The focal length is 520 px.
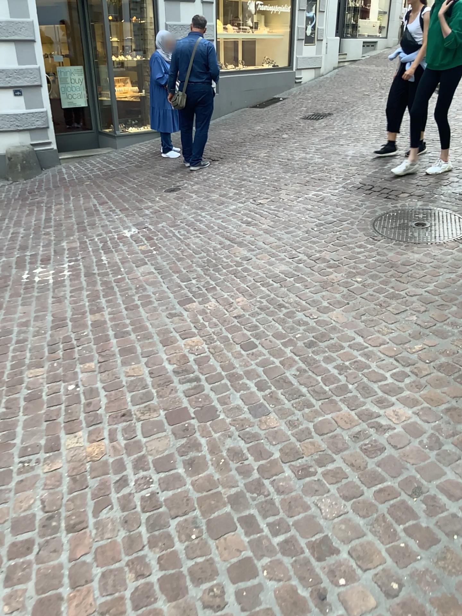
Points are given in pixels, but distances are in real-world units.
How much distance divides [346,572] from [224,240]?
295 cm

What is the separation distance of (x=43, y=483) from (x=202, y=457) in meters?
0.62

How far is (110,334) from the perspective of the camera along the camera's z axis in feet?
9.74

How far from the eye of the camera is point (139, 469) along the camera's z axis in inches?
79.0

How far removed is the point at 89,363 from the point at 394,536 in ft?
5.62

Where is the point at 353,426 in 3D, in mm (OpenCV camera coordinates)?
(510, 513, 2127)

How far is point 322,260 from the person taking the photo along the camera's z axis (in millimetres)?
3646

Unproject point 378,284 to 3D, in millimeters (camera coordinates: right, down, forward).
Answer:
(928, -109, 3244)

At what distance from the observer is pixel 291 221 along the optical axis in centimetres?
440

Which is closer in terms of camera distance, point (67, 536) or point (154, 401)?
point (67, 536)

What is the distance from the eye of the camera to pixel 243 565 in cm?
160

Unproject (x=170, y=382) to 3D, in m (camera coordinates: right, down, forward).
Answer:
(-0.29, 0.39, 2.50)

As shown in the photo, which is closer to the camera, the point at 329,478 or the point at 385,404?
the point at 329,478

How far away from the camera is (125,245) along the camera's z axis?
431cm

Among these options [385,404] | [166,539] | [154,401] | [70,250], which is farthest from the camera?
[70,250]

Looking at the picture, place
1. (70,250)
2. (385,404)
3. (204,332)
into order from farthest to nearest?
1. (70,250)
2. (204,332)
3. (385,404)

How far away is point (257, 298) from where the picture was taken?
321 centimetres

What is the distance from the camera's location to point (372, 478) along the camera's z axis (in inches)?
73.6

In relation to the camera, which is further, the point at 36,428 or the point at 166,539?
the point at 36,428

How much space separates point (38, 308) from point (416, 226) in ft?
9.39

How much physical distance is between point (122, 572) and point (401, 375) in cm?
147

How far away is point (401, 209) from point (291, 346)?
2.27 m

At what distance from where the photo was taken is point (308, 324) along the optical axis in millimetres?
2875
